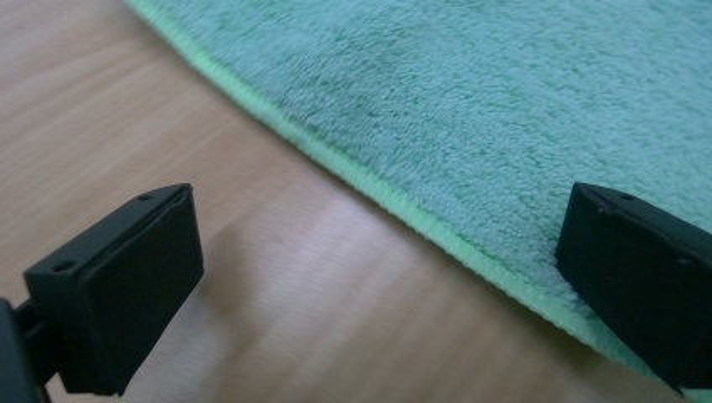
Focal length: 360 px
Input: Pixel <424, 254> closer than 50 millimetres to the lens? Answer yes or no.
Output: no
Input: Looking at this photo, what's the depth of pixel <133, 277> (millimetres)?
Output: about 63 millimetres
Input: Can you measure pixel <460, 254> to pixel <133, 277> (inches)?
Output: about 2.9 inches
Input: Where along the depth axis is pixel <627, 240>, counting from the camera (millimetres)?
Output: about 68 millimetres
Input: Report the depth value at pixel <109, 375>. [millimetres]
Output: about 59 millimetres
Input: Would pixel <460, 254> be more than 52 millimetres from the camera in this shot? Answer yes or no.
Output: yes
